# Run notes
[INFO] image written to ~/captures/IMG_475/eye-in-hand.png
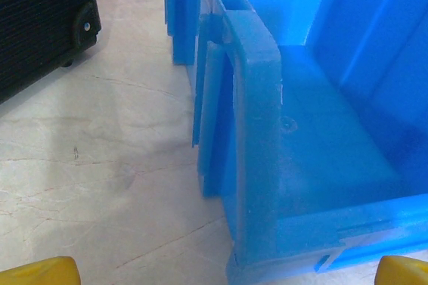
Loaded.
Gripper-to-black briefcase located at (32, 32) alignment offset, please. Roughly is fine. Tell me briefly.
About 12cm left and 6cm up.
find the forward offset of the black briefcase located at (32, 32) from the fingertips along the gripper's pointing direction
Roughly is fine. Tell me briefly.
Something like 14cm.
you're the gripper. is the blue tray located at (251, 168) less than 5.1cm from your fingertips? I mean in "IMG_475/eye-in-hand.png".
yes
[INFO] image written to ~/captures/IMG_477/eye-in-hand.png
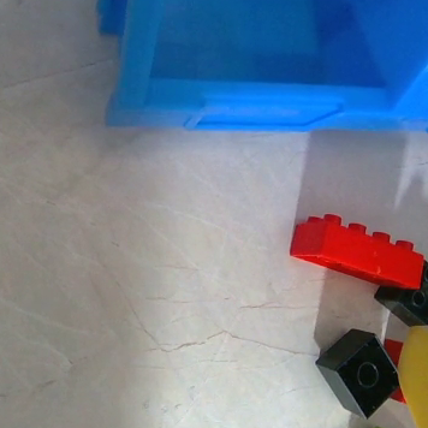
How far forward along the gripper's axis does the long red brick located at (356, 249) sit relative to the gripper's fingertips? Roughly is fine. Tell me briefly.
I'd say 14cm.
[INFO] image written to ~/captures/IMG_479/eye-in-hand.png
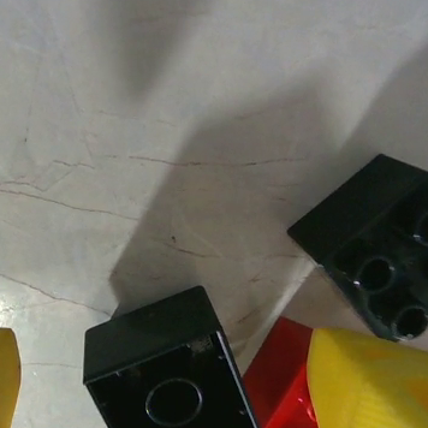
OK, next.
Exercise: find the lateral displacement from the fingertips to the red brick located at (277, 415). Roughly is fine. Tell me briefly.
Just about 3cm right.
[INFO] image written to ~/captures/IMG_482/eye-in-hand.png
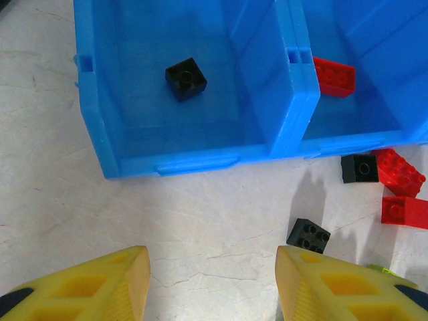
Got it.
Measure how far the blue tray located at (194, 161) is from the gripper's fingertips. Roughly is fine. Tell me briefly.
I'd put it at 13cm.
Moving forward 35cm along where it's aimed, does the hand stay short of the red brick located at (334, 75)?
no
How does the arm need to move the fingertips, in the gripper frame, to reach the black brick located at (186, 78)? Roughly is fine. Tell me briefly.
Should be 2cm left, 3cm up and 21cm forward.
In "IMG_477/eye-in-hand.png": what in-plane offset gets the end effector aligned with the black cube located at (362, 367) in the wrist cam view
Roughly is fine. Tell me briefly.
Slide 11cm right and 13cm down.
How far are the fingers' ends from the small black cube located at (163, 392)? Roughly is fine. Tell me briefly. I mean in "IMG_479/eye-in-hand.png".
It measures 2cm.
